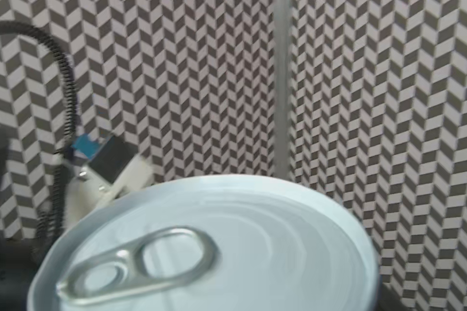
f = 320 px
From the fingertips, the distance to the pink-labelled can comes to seven millimetres.
